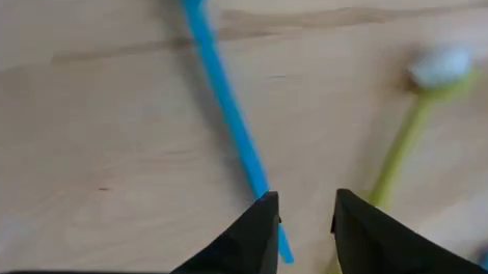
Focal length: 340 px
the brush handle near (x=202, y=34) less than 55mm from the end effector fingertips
no

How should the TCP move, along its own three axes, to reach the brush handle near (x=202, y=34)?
45mm left, then 49mm up, then 81mm forward

